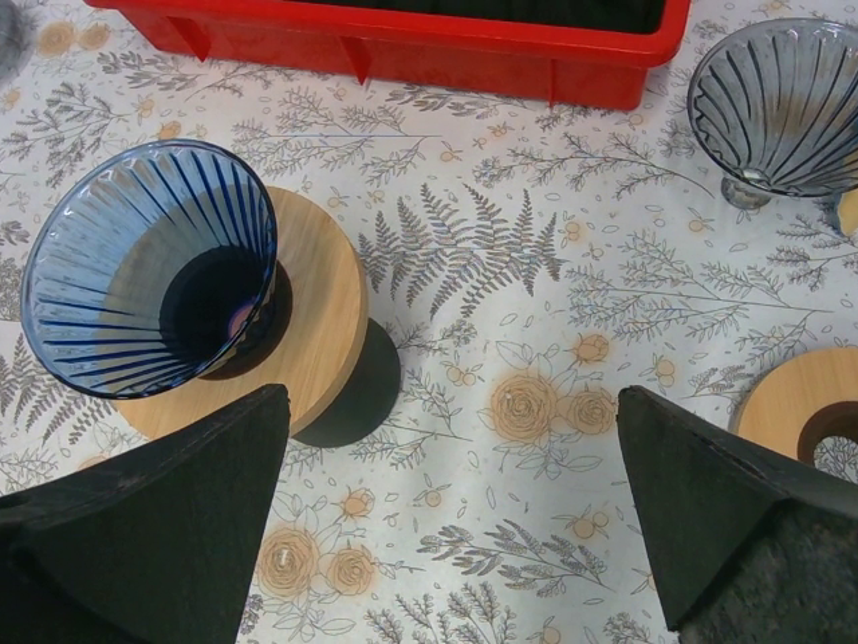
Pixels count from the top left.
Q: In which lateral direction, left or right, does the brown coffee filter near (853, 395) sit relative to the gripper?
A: The answer is right.
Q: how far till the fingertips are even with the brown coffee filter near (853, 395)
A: The brown coffee filter near (853, 395) is 8.7 cm ahead.
